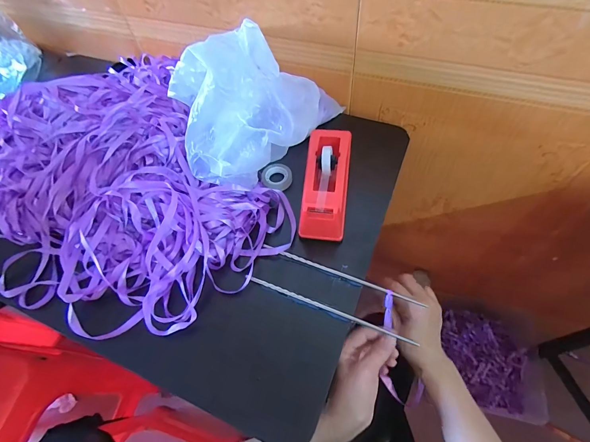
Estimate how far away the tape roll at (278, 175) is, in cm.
49.9
